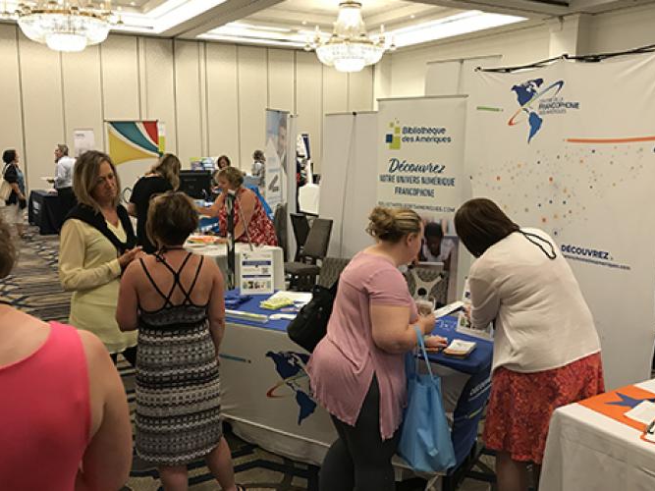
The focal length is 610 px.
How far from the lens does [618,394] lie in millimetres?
2151

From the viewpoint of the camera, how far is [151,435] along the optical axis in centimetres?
236

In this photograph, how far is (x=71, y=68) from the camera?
37.1 feet

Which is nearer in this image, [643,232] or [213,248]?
[643,232]

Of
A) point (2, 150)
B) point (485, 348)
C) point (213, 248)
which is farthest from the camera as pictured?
point (2, 150)

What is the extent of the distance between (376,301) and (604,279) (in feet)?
6.51

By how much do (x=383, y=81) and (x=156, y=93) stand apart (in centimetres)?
541

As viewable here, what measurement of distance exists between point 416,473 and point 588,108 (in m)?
2.29

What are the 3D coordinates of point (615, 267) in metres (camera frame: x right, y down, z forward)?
(1.63, 0.12, 3.48)

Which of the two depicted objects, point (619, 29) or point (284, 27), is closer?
point (619, 29)

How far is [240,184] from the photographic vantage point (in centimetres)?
517

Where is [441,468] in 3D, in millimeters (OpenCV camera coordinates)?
(425, 835, 2288)

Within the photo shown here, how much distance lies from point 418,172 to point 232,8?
17.5 feet

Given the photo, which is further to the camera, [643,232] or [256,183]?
[256,183]

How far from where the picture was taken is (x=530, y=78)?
3.89m

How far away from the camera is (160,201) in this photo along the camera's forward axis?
233 centimetres

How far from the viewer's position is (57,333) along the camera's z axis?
0.93m

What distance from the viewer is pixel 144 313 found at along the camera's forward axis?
7.59 feet

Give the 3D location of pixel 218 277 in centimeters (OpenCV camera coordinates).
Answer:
(-43, 13, 240)

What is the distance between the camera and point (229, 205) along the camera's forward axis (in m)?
4.40

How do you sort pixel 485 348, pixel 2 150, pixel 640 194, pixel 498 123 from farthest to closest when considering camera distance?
1. pixel 2 150
2. pixel 498 123
3. pixel 640 194
4. pixel 485 348

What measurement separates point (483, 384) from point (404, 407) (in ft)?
2.43

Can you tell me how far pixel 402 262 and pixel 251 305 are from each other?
1.35m
